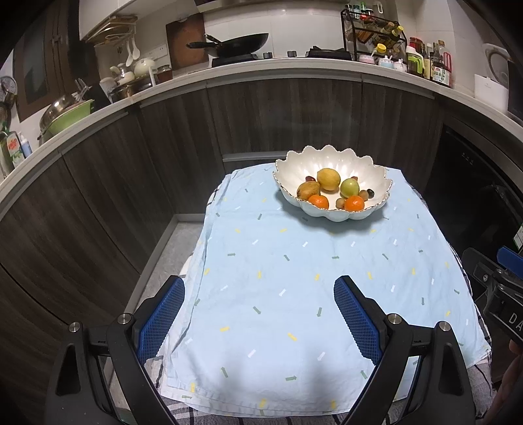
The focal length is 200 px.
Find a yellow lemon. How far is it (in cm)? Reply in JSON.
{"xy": [328, 179], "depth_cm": 44.5}
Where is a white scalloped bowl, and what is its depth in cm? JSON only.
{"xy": [376, 170], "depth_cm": 44.6}
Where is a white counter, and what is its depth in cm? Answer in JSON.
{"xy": [294, 67], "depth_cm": 53.5}
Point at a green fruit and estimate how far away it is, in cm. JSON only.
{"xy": [350, 188], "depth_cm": 42.8}
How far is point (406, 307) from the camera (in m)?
0.242
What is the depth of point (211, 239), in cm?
40.5
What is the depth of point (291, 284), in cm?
31.7
